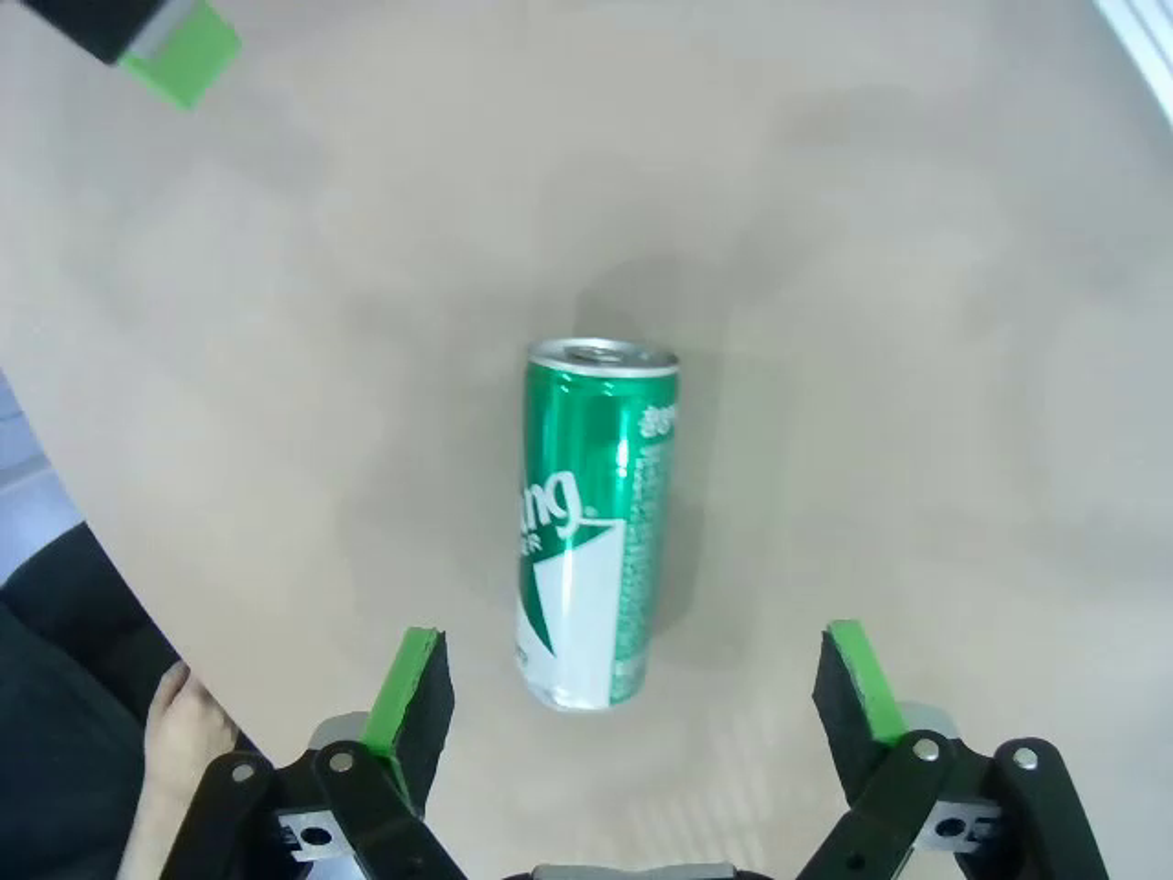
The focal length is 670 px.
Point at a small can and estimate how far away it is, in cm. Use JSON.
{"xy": [600, 395], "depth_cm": 20.1}
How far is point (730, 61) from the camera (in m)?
0.203
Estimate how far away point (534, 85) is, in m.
0.221
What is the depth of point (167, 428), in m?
0.313
